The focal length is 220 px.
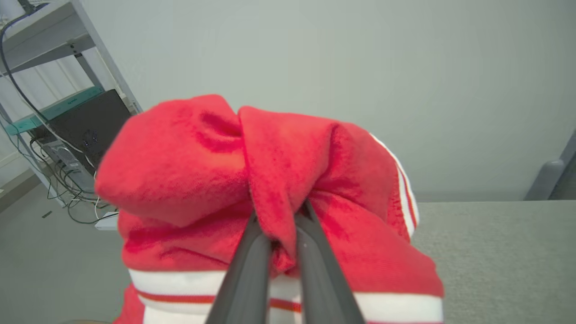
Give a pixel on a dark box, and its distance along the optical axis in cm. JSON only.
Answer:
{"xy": [85, 126], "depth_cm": 108.5}

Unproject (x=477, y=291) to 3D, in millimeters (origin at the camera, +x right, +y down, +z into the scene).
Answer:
(171, 109, 189)

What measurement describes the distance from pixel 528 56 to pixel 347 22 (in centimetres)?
31.6

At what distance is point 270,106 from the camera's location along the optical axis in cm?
50.7

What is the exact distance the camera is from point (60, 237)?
1.01 m

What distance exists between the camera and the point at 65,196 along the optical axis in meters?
1.25

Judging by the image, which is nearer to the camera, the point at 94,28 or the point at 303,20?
the point at 303,20

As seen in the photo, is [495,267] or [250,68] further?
[250,68]

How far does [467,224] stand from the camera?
0.831ft

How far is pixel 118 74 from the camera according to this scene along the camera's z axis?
53.1cm

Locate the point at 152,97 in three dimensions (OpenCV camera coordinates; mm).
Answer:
(-347, -188, 556)

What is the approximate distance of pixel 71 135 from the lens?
1028 mm

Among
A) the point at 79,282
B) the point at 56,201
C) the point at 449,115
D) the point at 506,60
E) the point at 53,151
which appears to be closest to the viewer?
the point at 506,60

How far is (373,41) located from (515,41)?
0.762 ft

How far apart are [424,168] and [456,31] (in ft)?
0.93

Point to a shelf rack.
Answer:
(54, 45)

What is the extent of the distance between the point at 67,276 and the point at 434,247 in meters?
1.22

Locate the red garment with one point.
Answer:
(189, 171)

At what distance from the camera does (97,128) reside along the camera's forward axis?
45.06 inches

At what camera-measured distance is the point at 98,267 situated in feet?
2.69
